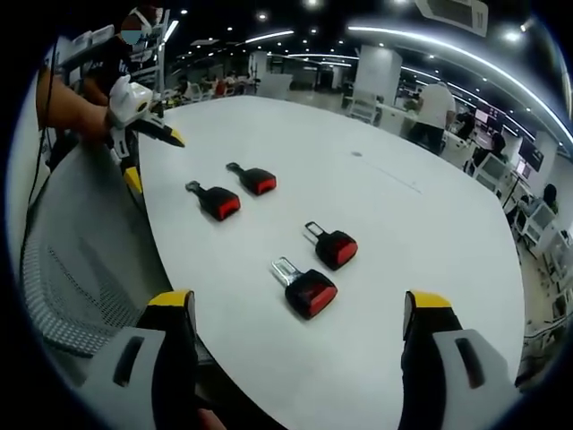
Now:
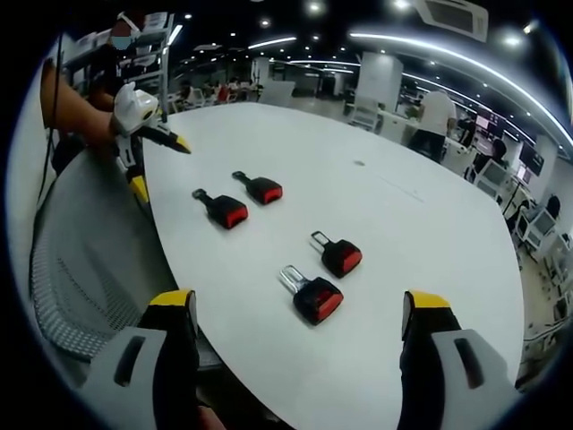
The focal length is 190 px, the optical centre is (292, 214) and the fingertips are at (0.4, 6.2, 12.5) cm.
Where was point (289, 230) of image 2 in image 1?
[283, 221]
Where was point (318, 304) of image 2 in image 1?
[310, 297]
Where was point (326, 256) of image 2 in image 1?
[320, 247]
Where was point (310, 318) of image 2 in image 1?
[302, 312]
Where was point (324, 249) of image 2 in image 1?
[318, 240]
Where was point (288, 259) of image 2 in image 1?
[281, 250]
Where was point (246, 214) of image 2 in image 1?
[239, 205]
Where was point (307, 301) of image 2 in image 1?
[299, 294]
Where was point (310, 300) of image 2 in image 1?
[302, 293]
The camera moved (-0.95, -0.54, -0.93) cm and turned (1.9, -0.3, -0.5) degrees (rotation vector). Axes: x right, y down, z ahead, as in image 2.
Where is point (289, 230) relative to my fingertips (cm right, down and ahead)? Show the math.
In image 1: (283, 221)
Lens distortion: small
Corrected for the turn = (283, 221) rotated by (-1.9, 0.3, 0.5) degrees = (284, 227)
Parallax in x = 284 - 289 = -5 px, too small to triangulate
Depth by eye: about 34.1 cm
Right of the camera = (x - centre x) * depth / focal length = (289 - 292) * 34.1 / 190 = -0.5 cm
Down from the camera = (y - centre y) * depth / focal length = (230 - 214) * 34.1 / 190 = 2.9 cm
From the fingertips = (right, down, depth) - fingertips = (-0.5, 2.9, 34.1) - (0.4, 6.2, 12.5) = (-0.9, -3.3, 21.6) cm
Between the fingers? no
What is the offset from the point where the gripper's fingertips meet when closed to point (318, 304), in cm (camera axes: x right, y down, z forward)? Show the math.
In image 1: (310, 297)
Lens distortion: small
Corrected for the turn = (310, 297) rotated by (-1.9, 0.3, 0.5) degrees = (311, 305)
Parallax in x = 311 - 318 = -7 px, too small to triangulate
Depth by eye: about 20.5 cm
Right of the camera: about 3.0 cm
Down from the camera: about 10.6 cm
From the fingertips = (right, down, depth) - fingertips = (3.0, 10.6, 20.5) - (0.4, 6.2, 12.5) = (2.6, 4.4, 8.0) cm
Between the fingers? no
